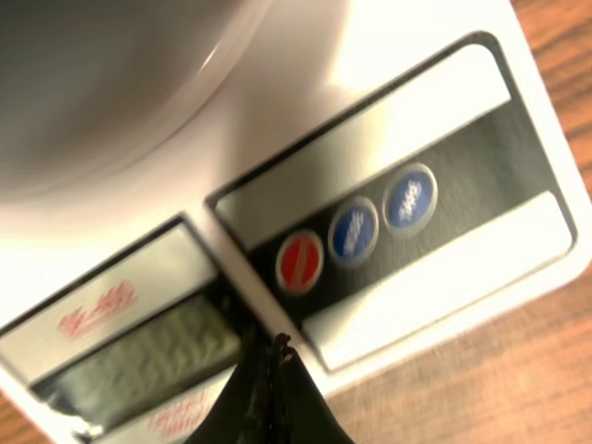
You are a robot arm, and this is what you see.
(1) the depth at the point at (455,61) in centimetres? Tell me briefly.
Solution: It's 8.1 cm away.
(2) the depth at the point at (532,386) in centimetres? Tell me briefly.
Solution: It's 11.8 cm away.
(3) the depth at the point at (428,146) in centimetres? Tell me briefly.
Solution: It's 8.6 cm away.
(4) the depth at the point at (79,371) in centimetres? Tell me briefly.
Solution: It's 10.3 cm away.
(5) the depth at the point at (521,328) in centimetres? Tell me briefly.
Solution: It's 11.4 cm away.
